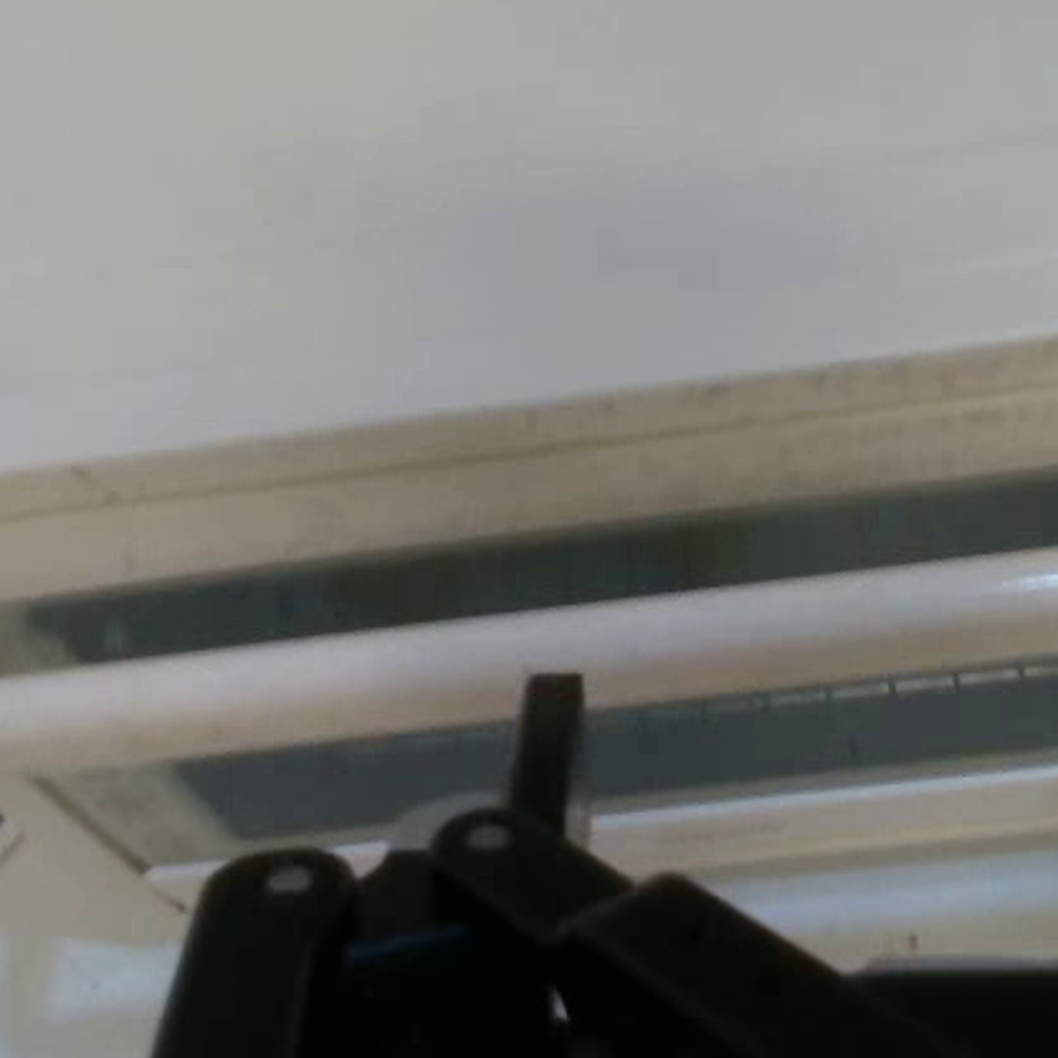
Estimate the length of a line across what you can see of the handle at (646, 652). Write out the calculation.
Actual size: about 2.1 cm
Edge pixels: (640, 600), (652, 701)
Size in the image = sqrt((652 - 640)^2 + (701 - 600)^2) = 102 px
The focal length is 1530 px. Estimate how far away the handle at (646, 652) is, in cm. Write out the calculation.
Distance = focal length * actual size / size in the image = 1530 * 2.1 / 102 = 31.5 cm
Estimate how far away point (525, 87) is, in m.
0.376
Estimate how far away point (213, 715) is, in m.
0.320
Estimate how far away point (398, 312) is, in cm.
34.3
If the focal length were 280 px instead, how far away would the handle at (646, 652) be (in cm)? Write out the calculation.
Distance = focal length * actual size / size in the image = 280 * 2.1 / 102 = 5.8 cm
